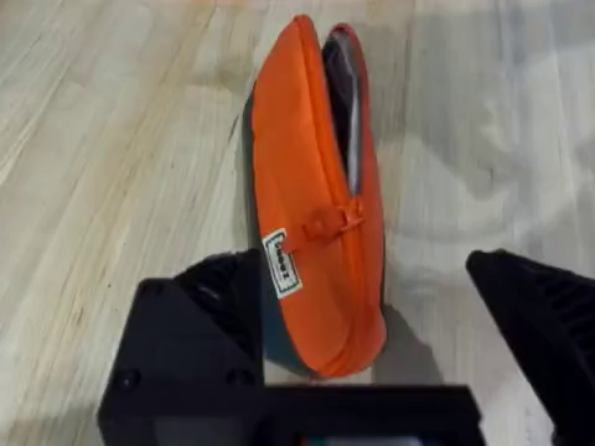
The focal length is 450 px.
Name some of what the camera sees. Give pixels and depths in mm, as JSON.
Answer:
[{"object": "bag", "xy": [311, 211], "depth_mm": 235}]

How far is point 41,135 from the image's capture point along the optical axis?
311 mm

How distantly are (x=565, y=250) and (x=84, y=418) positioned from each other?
35.2 centimetres

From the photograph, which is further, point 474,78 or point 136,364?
point 474,78

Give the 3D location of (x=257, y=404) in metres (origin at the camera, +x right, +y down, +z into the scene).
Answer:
(-0.009, 0.039, 0.096)

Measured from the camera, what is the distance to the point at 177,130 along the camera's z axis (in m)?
0.336

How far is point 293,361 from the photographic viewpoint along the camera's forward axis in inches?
10.74

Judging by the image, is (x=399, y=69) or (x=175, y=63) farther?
(x=399, y=69)

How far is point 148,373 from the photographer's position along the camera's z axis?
4.15 inches

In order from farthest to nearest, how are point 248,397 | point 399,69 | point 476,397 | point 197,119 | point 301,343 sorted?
point 399,69 > point 197,119 > point 476,397 > point 301,343 > point 248,397

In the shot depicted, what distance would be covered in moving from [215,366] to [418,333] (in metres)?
0.222

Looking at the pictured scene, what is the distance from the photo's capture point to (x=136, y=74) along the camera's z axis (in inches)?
13.84

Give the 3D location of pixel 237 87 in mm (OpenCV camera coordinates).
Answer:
(-49, -111, 367)

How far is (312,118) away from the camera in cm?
24.8

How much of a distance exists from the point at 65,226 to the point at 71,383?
10.0cm

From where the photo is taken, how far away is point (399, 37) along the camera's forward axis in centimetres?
43.1

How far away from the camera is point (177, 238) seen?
298 mm

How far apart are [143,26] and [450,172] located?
0.926 feet
